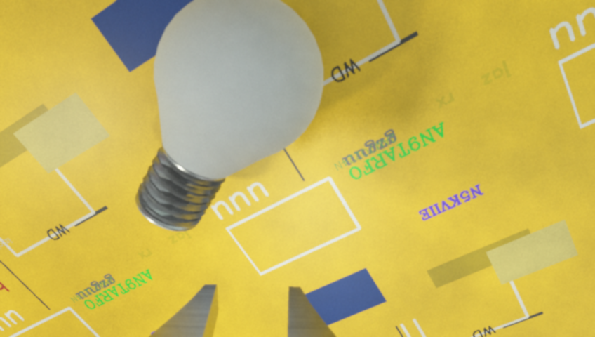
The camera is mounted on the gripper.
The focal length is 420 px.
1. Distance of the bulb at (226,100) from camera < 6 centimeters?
No
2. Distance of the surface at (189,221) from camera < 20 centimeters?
Yes
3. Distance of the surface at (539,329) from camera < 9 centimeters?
No
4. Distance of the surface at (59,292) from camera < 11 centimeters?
No
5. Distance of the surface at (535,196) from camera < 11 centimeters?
No
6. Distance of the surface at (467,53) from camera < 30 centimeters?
Yes
